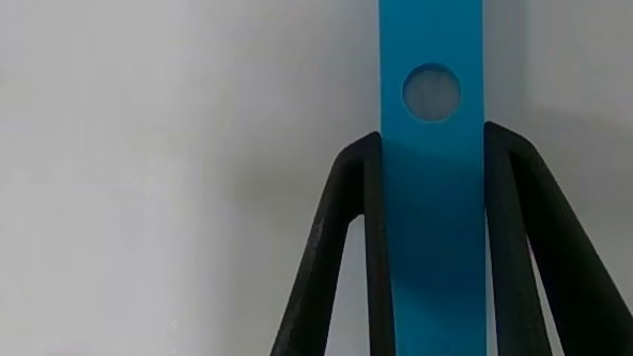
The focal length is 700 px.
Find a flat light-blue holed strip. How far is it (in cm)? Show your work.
Position in the image: (432, 5)
Opposite edges: (380, 111), (483, 110)
Apparent span = sqrt((483 - 380)**2 + (111 - 110)**2) = 103 px
Actual span ~ 1.8 cm
Distance = focal length * actual span / apparent span = 700 * 1.8 / 103 = 12.2 cm
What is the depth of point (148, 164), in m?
0.14
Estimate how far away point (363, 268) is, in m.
0.13
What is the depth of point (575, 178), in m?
0.13
